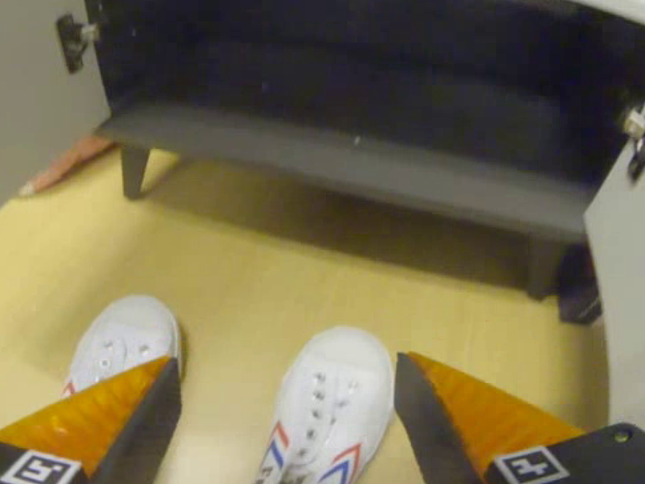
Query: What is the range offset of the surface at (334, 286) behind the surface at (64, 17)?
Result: 179 mm
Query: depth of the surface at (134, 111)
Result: 396 mm
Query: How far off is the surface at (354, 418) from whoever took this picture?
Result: 290 mm
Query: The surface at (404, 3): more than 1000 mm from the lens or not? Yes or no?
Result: no
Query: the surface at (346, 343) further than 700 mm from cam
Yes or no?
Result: no
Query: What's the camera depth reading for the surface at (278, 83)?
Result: 476 mm
